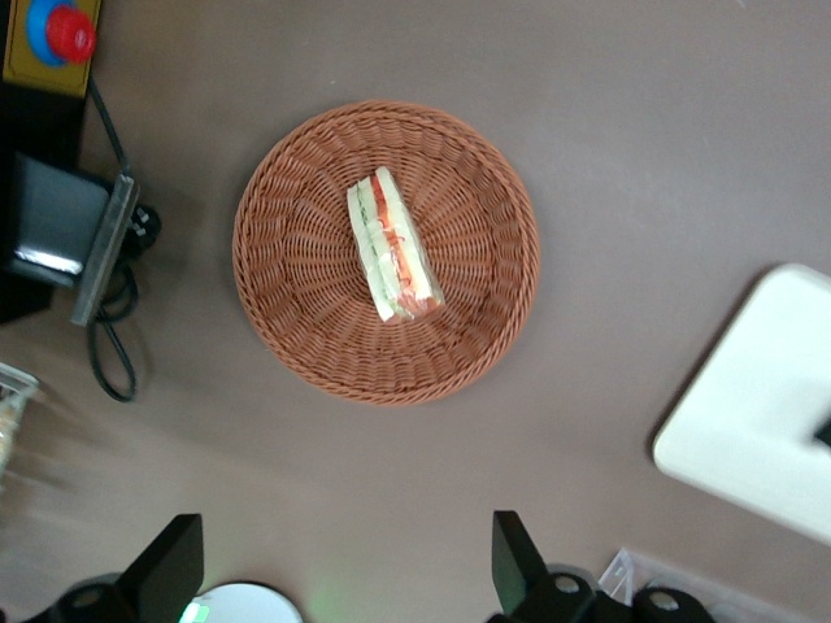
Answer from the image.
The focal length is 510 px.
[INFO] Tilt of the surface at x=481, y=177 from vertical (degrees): 25
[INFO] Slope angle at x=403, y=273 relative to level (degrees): 42
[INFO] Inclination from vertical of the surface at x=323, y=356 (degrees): 34
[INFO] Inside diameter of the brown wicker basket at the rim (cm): 27.3
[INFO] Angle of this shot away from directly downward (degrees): 16
